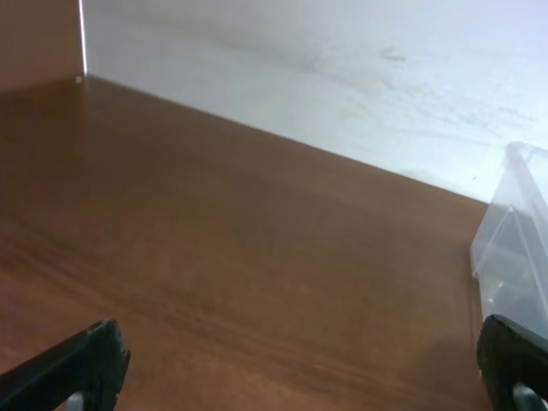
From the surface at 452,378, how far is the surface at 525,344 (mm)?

255 mm

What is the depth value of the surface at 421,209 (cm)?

51.1 cm

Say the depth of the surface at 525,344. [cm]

7.2 cm

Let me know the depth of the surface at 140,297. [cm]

30.3 cm

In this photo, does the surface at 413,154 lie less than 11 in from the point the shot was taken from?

nope

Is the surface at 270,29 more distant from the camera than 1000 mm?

nope

